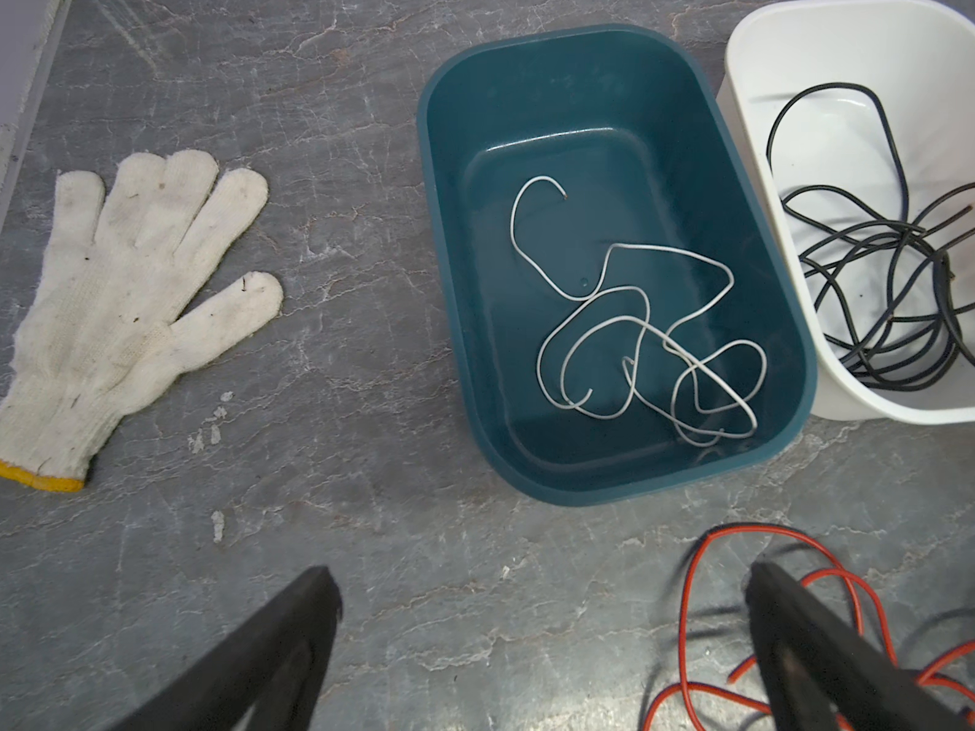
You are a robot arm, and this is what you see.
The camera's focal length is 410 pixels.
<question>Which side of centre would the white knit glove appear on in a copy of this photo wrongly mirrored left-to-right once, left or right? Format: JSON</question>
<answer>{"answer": "right"}</answer>
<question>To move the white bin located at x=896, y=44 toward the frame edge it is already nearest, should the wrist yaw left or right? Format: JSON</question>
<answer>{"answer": "left"}</answer>
